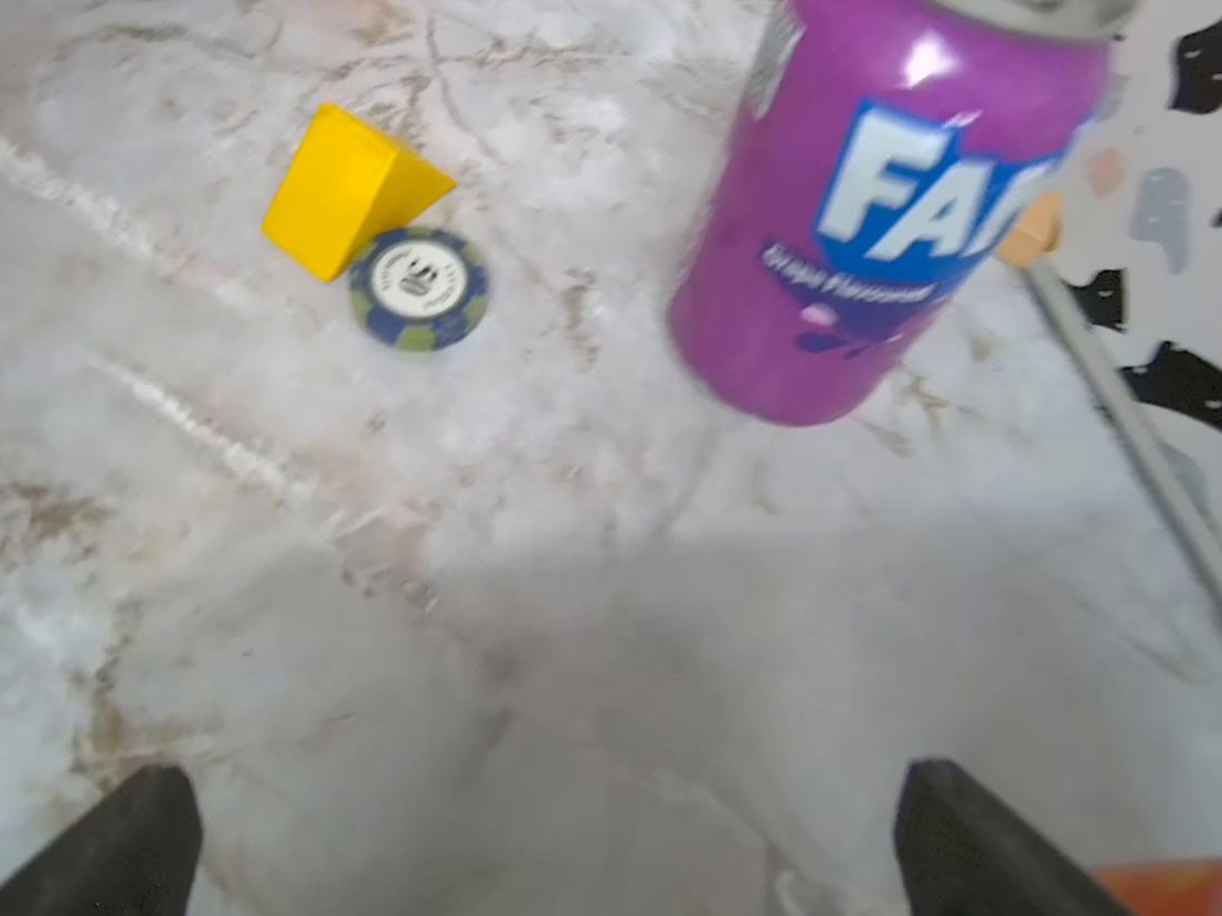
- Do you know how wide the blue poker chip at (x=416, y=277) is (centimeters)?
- 3.9 cm
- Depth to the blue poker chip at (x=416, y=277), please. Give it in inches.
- 8.5 in
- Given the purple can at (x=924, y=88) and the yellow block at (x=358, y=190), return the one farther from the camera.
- The yellow block
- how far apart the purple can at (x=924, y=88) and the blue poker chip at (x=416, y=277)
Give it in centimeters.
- 13.7 cm
